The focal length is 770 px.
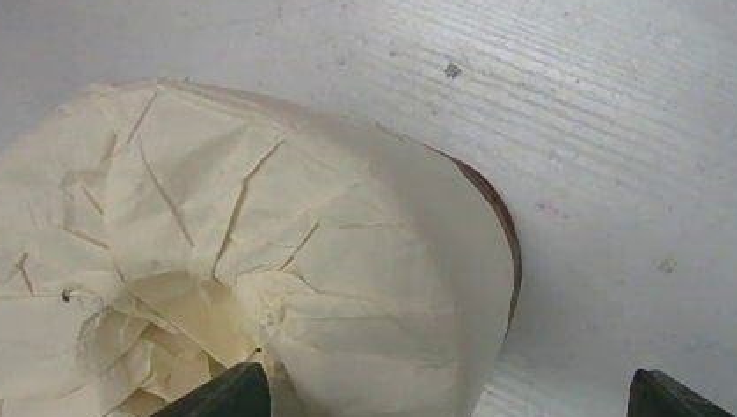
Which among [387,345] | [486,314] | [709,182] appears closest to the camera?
[387,345]

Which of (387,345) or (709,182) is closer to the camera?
(387,345)

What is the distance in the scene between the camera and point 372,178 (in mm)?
146

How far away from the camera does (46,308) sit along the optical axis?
0.535ft

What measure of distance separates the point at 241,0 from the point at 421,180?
139 mm

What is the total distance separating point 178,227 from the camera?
15.4cm

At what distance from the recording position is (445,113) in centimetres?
25.5

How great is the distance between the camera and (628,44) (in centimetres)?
23.9

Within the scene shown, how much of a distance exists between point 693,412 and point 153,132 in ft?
0.359

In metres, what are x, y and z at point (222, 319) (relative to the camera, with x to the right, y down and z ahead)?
(-0.033, 0.026, 0.179)

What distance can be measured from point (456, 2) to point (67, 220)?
0.146 meters

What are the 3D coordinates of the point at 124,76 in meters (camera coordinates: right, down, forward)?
(-0.084, -0.045, 0.286)

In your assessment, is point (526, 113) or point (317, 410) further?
point (526, 113)

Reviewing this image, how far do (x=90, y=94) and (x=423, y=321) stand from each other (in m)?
0.079

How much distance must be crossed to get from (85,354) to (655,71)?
0.181 metres

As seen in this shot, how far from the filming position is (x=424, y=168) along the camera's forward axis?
17.4cm

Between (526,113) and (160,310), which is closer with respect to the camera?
(160,310)

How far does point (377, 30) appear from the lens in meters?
0.261

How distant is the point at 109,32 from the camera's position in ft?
0.941

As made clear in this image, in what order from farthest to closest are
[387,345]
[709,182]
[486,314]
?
[709,182], [486,314], [387,345]

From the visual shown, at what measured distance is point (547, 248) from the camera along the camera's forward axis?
0.247 meters

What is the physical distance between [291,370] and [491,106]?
0.437ft

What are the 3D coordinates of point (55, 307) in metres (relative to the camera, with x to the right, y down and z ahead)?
(-0.063, 0.021, 0.163)
